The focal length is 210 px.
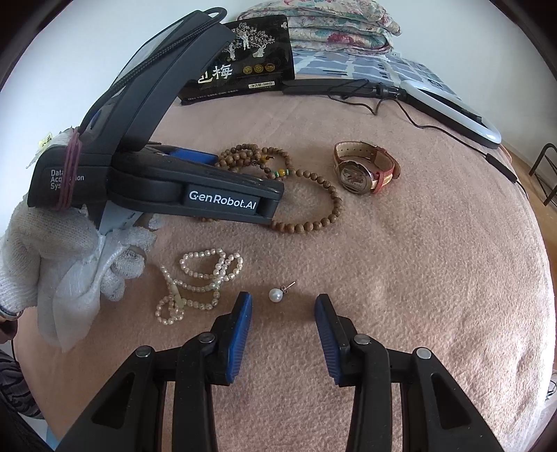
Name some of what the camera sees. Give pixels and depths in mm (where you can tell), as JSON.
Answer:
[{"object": "white pouch", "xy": [70, 296]}, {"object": "single pearl earring", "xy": [276, 295], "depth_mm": 124}, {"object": "pearl strand", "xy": [199, 288]}]

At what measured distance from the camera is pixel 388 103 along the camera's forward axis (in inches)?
10.85

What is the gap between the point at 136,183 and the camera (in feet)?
0.217

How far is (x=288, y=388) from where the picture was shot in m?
0.099

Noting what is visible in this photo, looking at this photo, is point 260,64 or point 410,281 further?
point 260,64

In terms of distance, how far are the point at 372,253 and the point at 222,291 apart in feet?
0.340

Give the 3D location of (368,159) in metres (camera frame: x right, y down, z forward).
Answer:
(0.088, -0.082, 0.190)

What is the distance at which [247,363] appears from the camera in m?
0.108

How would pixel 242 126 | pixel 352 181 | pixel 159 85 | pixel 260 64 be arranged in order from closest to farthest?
pixel 159 85 < pixel 352 181 < pixel 242 126 < pixel 260 64

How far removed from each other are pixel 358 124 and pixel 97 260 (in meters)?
0.296

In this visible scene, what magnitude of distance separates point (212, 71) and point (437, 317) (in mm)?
459

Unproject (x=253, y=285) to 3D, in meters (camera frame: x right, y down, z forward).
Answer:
(-0.017, 0.028, 0.134)

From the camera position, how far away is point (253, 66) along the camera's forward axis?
0.276 m

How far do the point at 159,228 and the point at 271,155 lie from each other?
0.413ft

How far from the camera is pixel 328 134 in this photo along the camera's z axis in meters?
0.220

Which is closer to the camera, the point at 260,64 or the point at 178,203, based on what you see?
the point at 178,203

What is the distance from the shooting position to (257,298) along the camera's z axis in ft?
0.424

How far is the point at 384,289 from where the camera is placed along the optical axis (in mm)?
124
